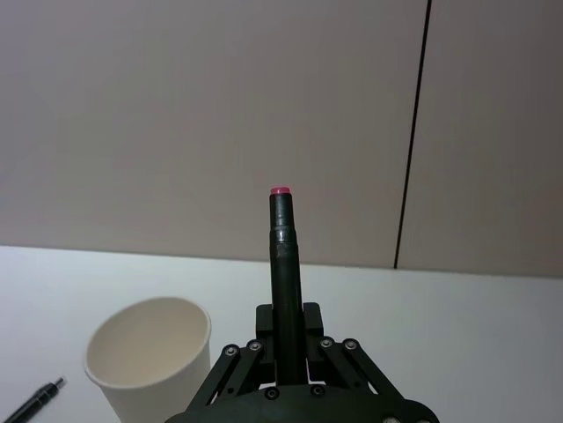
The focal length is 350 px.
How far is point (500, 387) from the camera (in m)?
0.337
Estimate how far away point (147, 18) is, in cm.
38.8
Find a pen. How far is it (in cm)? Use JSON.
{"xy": [283, 256], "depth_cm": 17.3}
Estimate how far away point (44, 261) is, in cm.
53.9
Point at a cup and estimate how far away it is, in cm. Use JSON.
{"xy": [149, 352], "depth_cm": 28.9}
